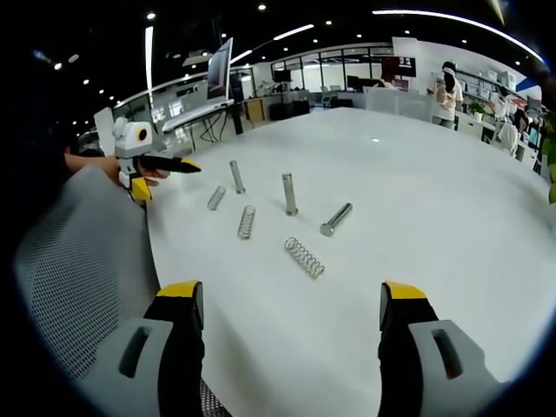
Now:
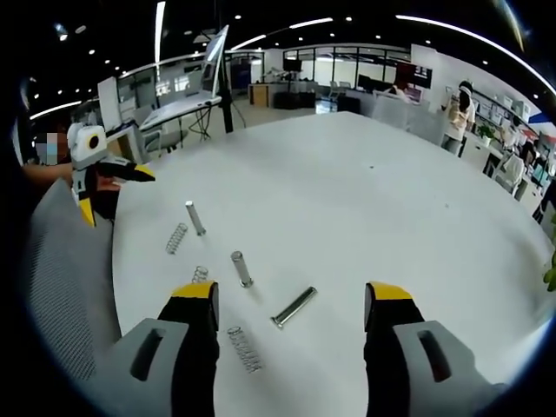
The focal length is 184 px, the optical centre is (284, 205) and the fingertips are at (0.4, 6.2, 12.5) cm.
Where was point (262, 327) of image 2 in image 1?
[313, 238]
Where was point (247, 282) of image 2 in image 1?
[292, 211]
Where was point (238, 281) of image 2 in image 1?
[283, 213]
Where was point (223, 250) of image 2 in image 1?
[264, 198]
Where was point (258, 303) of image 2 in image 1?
[306, 223]
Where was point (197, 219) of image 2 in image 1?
[239, 177]
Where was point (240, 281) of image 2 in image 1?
[284, 212]
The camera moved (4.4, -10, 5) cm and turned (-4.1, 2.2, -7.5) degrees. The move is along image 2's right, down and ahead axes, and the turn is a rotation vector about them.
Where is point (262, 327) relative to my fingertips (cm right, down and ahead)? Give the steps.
In image 1: (313, 238)
Lens distortion: too large to triangulate
Estimated depth ~ 16.3 cm
Right of the camera ~ -2.3 cm
Down from the camera ~ 12.9 cm
Offset = (right, down, depth) - fingertips = (-2.3, 12.9, 16.3) - (0.4, 6.2, 12.5) = (-2.7, 6.7, 3.8) cm
Between the fingers? no
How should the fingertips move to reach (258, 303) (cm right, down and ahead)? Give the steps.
In image 1: (306, 223)
Lens distortion: too large to triangulate
Estimated depth ~ 18.5 cm
Right of the camera ~ -3.0 cm
Down from the camera ~ 11.1 cm
Offset = (right, down, depth) - fingertips = (-3.0, 11.1, 18.5) - (0.4, 6.2, 12.5) = (-3.4, 4.9, 6.0) cm
Between the fingers? no
